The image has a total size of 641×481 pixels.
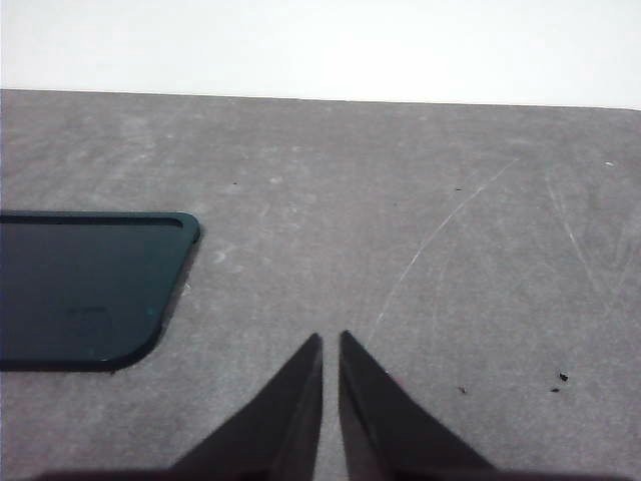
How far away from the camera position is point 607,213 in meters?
0.424

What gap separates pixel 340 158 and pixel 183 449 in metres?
0.359

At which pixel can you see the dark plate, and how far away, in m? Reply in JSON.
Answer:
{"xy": [84, 291], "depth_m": 0.304}

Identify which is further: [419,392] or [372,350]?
[372,350]

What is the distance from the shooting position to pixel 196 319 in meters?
0.291

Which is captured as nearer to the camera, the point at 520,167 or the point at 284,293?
the point at 284,293

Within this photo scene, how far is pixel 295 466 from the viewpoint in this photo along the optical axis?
83 millimetres

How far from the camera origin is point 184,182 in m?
0.449

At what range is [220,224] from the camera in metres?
0.387

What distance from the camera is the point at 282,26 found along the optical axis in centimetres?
63.6

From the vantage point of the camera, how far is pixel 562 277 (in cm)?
34.1

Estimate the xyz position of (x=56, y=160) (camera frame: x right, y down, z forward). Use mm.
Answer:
(-286, -83, 478)

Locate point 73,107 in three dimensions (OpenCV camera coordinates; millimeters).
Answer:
(-349, -180, 622)

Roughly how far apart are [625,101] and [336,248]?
59.4 centimetres

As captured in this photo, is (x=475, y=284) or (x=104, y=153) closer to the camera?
(x=475, y=284)

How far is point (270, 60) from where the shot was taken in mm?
660

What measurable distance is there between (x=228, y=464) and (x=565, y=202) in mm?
450

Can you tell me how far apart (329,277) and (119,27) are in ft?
1.751
